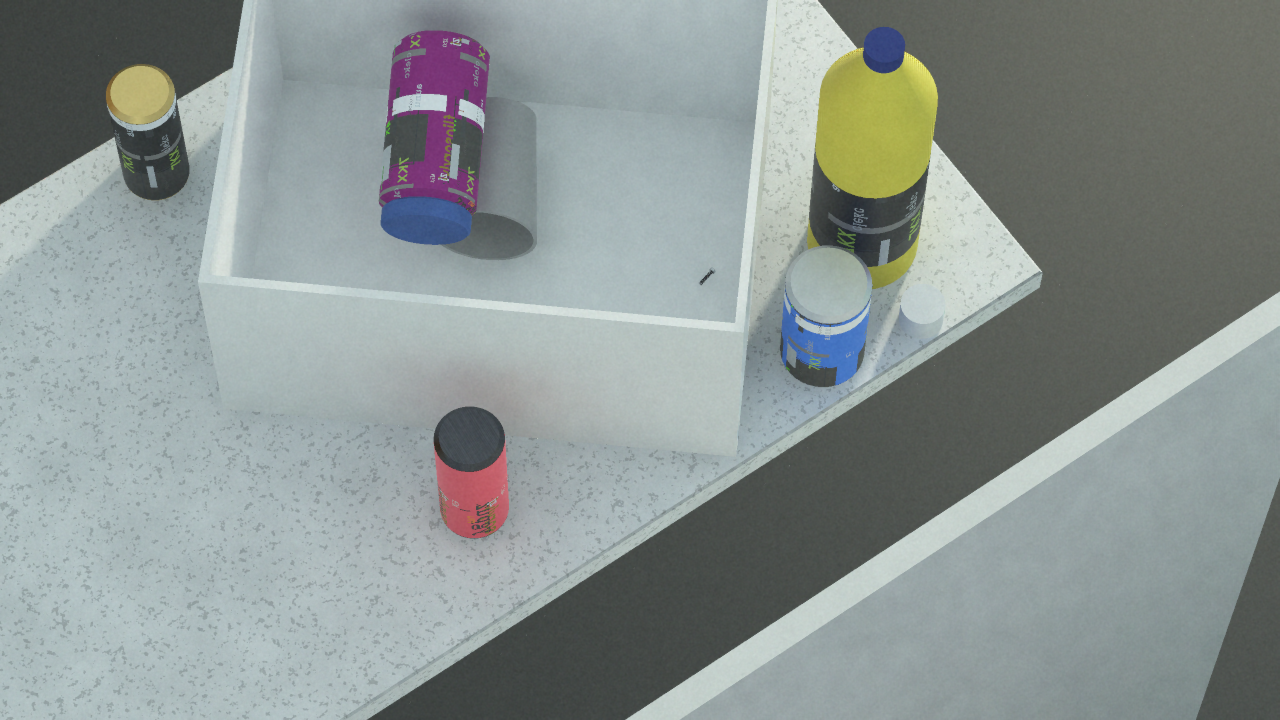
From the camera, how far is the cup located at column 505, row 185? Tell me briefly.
10.8 ft, roughly.
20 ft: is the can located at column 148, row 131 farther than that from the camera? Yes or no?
No
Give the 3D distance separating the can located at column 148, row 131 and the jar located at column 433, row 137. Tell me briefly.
I get 0.7 ft.
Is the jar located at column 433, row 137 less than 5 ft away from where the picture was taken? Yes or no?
No
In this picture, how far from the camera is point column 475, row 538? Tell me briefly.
I'd say 10.6 ft.
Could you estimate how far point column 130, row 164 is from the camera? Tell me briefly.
10.9 ft.
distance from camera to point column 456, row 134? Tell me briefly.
10.6 ft from the camera.
